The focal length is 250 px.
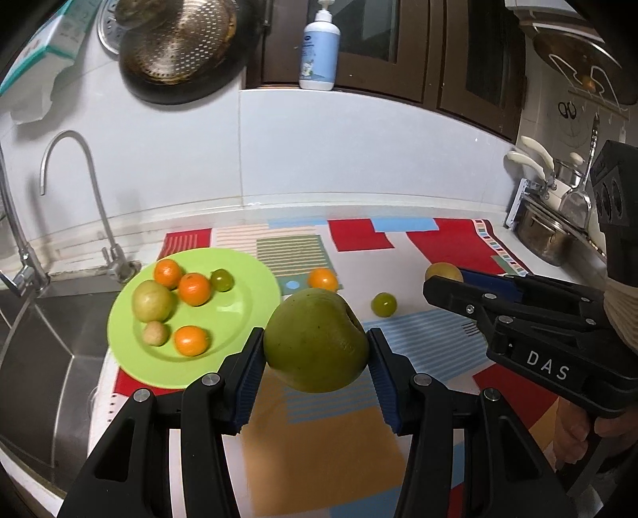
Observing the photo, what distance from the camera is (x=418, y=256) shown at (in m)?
0.398

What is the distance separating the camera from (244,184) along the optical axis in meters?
0.389

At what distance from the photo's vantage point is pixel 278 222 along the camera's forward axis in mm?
421

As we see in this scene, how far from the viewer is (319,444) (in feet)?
0.541

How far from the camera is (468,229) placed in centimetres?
48.7

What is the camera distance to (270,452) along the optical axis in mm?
155

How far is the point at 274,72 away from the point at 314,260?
0.348 meters

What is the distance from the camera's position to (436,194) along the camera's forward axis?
48.6cm

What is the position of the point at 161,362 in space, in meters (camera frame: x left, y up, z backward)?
(0.154, -0.091, -0.196)

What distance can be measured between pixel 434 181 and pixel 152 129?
1.818ft

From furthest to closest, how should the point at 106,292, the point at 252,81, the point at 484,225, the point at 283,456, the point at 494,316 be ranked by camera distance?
1. the point at 484,225
2. the point at 252,81
3. the point at 106,292
4. the point at 283,456
5. the point at 494,316

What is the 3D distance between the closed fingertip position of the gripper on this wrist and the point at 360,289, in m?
0.202

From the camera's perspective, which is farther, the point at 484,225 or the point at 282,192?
the point at 484,225

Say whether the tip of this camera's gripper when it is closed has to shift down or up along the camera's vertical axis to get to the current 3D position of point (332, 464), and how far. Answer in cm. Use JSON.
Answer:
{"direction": "down", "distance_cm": 11.9}

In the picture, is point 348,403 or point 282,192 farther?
point 282,192

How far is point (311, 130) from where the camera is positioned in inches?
13.99

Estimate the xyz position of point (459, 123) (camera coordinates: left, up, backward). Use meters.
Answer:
(-0.300, 0.310, -0.381)

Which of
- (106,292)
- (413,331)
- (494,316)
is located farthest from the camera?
(106,292)

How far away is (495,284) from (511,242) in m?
0.552

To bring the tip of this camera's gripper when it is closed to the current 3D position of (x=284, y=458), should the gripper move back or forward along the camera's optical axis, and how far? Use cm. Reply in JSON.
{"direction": "forward", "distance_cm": 2.2}

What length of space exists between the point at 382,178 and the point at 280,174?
7.63 inches

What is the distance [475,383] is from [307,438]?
0.187 meters

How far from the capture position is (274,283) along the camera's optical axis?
290 millimetres

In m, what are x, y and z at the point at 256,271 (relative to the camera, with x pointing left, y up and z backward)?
(0.077, -0.001, -0.310)

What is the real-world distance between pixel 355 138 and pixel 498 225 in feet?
1.705

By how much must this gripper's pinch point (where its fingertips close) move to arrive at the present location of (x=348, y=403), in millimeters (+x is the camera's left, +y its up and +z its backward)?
(-30, -85, -66)
